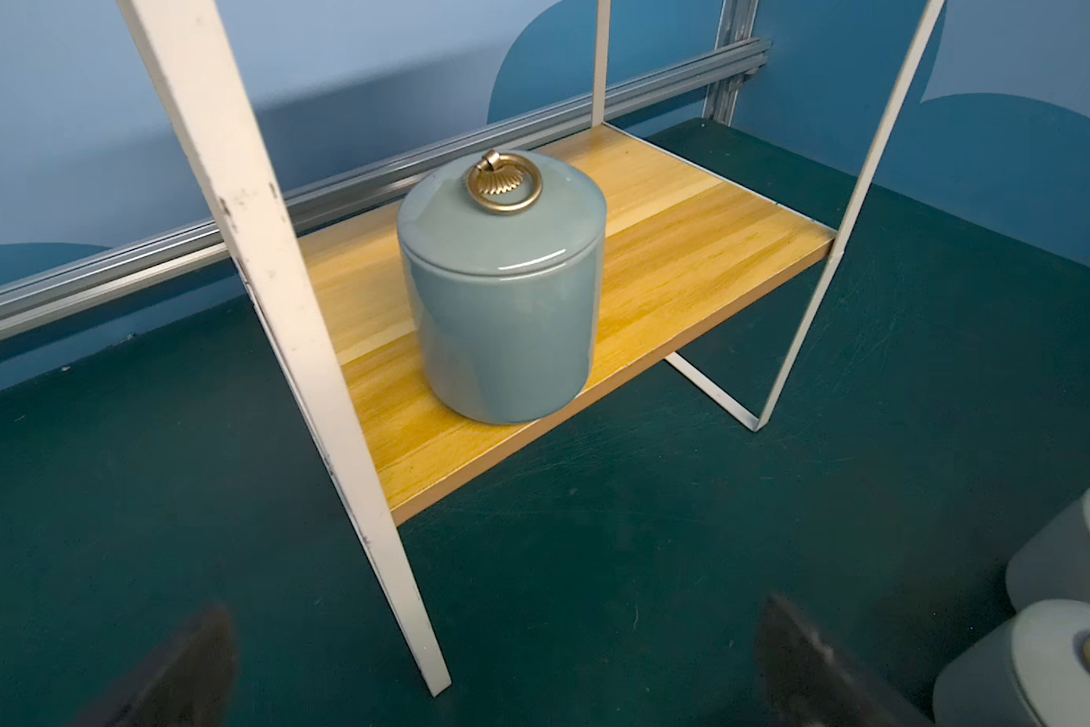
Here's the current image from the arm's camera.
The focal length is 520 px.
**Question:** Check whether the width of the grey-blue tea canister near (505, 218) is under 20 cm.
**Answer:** Yes

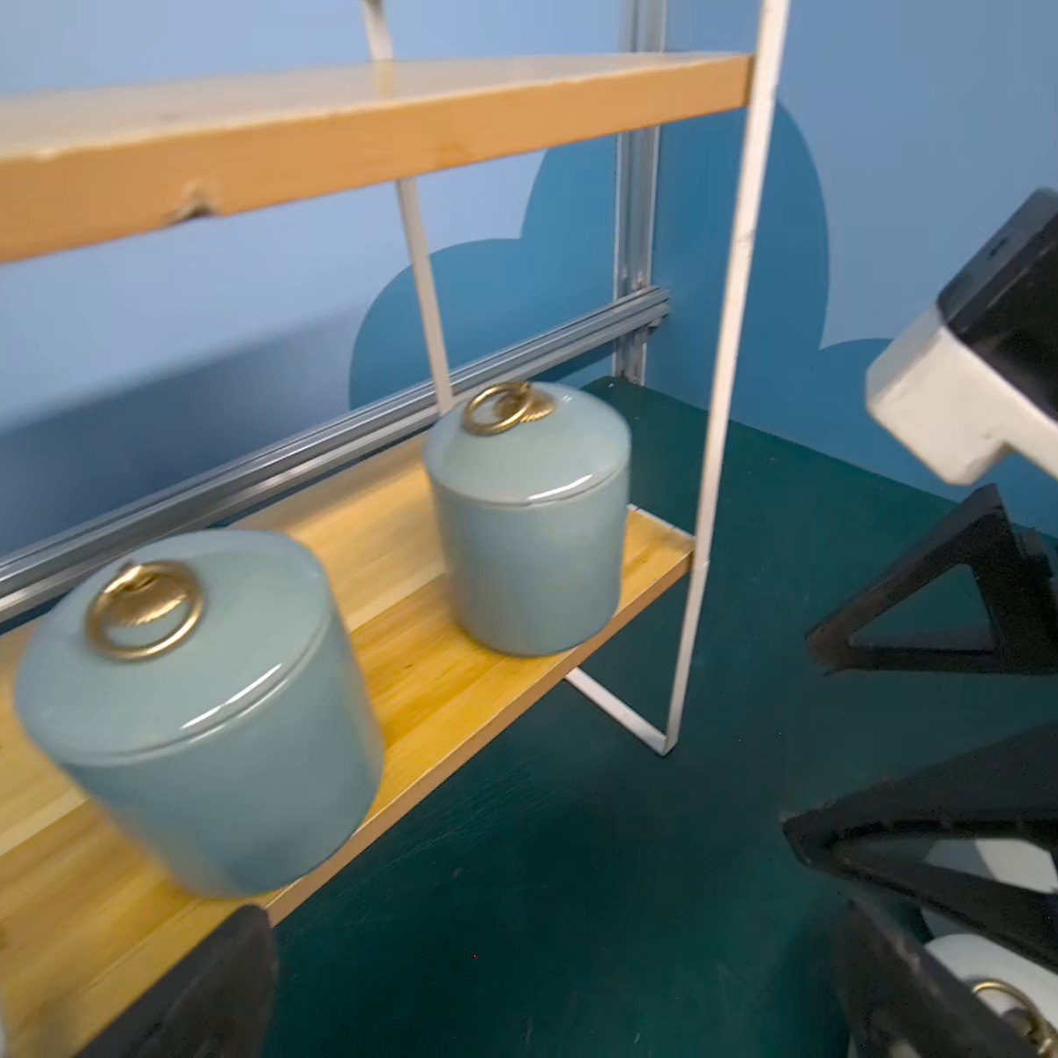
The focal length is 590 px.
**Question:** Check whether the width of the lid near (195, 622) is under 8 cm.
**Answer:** Yes

